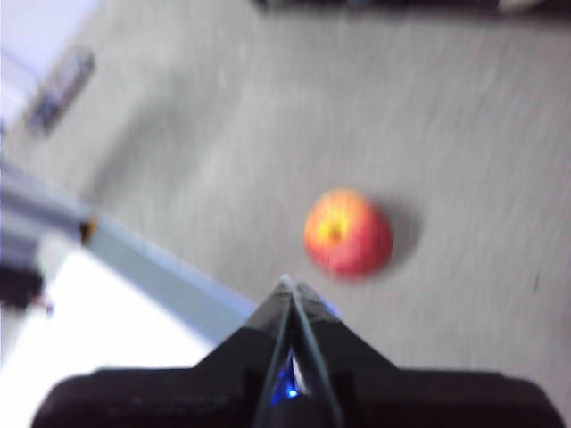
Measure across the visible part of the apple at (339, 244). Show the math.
Actual span ≈ 6.6 cm
Opposite edges: (320, 267), (374, 205)
Span in pixels = √((374 − 320)² + (267 − 205)²) = 82 px
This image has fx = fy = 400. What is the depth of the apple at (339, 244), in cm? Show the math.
Depth = focal length × actual span / span in pixels = 400 × 6.6 / 82 = 32.2 cm
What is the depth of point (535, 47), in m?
0.372
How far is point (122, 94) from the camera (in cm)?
63.6
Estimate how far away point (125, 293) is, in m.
0.477
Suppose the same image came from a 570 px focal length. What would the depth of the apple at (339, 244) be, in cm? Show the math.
Depth = focal length × actual span / span in pixels = 570 × 6.6 / 82 = 45.9 cm
